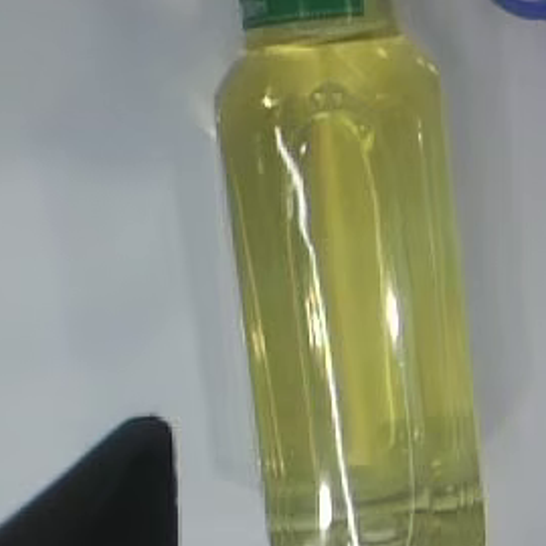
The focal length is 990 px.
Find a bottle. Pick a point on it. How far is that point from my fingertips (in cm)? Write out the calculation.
Where the fingertips would meet: at (432, 514), depth ≈ 12.0 cm
Bottle: at (330, 108), depth ≈ 24.6 cm
Ahead = object depth - fingertip depth = 24.6 - 12.0 = 12.6 cm
Right of the fingertips ≈ -2.2 cm
Down from the fingertips ≈ -6.3 cm
Total distance = √(ahead² + right² + down²) = √(12.6² + (-2.2)² + (-6.3)²) = 14.3 cm
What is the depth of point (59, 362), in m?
0.303
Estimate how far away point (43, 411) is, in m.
0.305
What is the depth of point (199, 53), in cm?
29.5
